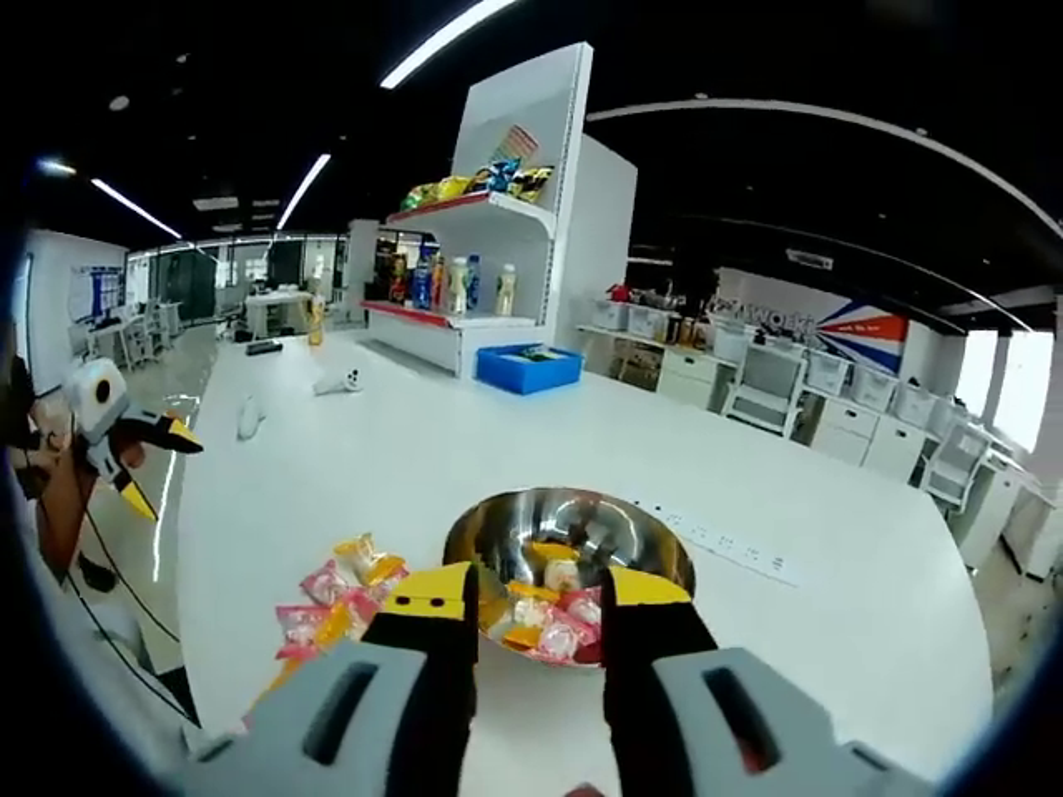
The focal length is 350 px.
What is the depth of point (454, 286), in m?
0.99
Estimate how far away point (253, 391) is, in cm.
67.8
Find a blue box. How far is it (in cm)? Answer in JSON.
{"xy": [522, 377], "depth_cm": 89.3}
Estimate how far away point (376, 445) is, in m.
0.55
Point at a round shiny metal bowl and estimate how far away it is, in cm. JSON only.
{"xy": [607, 530], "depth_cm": 31.2}
